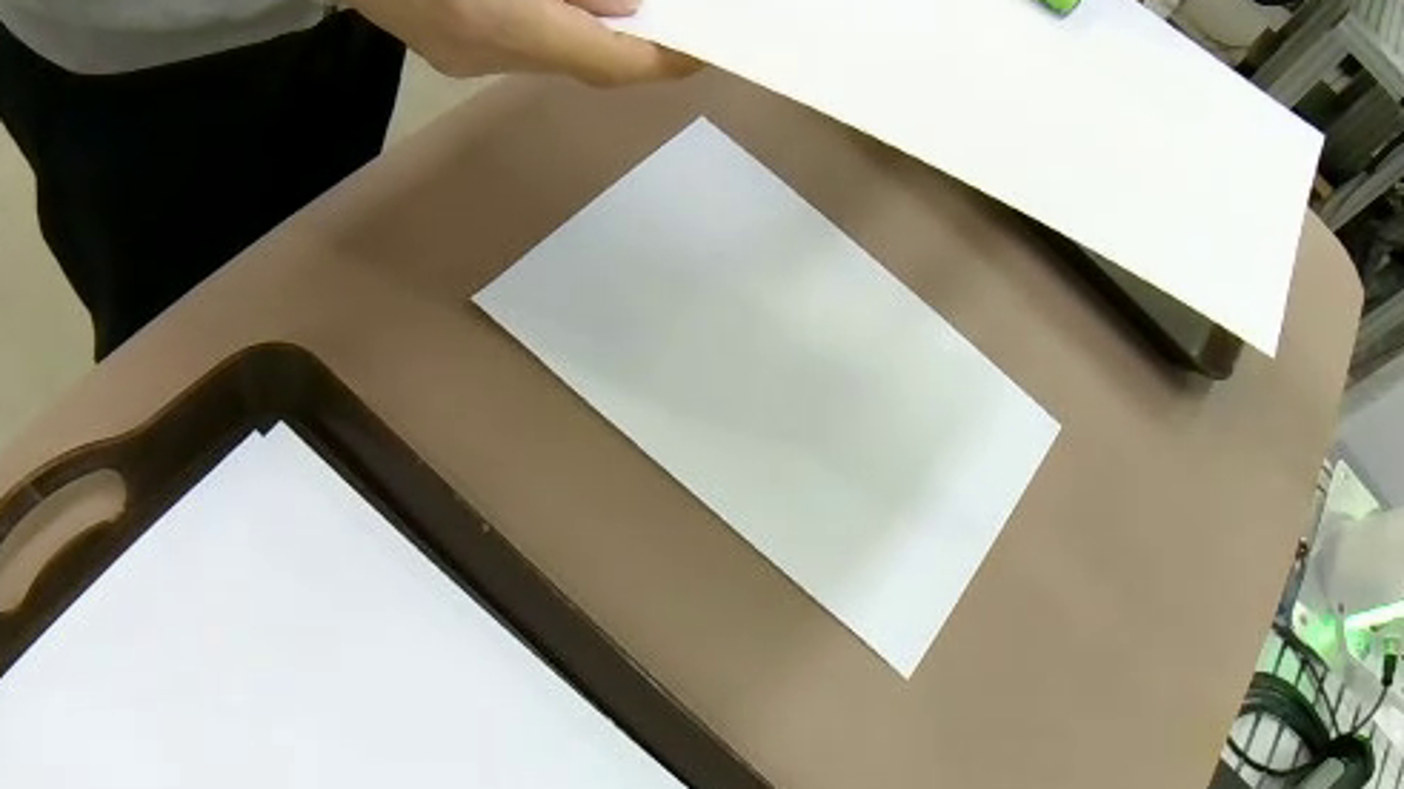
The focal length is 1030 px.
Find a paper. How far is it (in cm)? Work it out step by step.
Pixel: (716, 318)
Edge pixels: (586, 206), (984, 550)
Size in the image = sqrt((984 - 586)**2 + (550 - 206)**2) = 526 px
True size ~ 29.2 cm
Distance from the camera = focal length * true size / size in the image = 1030 * 29.2 / 526 = 57.2 cm
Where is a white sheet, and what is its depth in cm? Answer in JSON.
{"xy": [278, 698], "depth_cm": 40.3}
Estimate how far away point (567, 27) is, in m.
0.300
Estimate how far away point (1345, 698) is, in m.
0.809
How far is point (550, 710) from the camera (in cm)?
44.2
